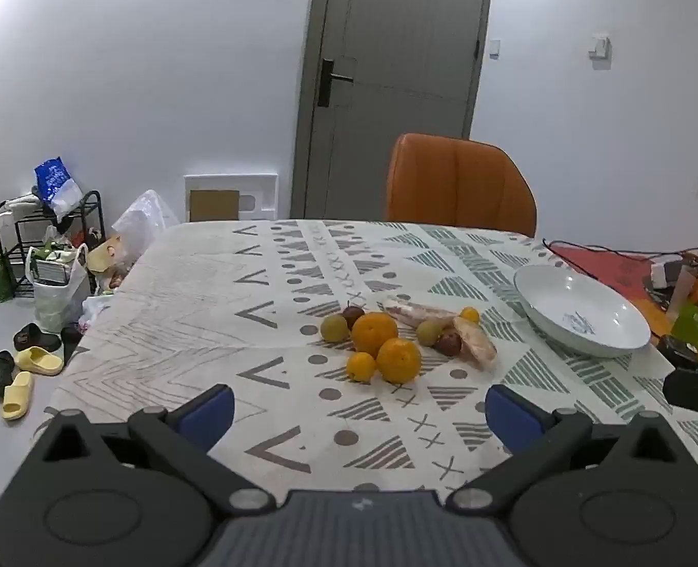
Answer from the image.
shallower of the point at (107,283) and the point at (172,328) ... point at (172,328)
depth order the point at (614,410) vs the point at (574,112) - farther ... point at (574,112)
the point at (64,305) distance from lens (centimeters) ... 128
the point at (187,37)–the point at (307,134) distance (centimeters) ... 74
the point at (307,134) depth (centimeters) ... 164
